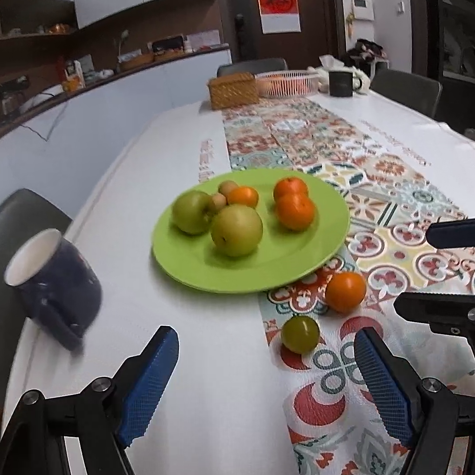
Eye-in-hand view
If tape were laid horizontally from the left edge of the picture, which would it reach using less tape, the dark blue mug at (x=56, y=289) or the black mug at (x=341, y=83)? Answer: the dark blue mug
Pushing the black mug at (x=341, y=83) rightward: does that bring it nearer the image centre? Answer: no
